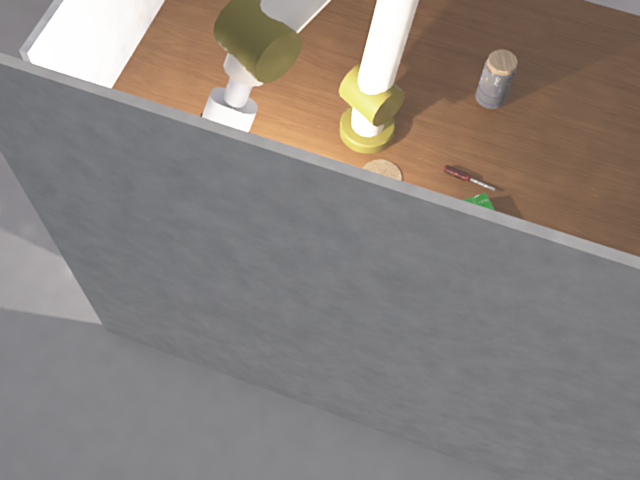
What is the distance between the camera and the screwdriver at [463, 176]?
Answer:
~189 cm.
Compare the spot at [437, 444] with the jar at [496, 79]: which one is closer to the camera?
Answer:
The jar at [496, 79].
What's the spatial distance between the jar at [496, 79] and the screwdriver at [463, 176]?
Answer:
~24 cm.
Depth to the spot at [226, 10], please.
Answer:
~131 cm.
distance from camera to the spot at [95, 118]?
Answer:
~139 cm.
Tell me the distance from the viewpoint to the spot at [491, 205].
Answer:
~184 cm.
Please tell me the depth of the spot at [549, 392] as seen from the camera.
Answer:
~172 cm.
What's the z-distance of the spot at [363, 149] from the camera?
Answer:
~191 cm.
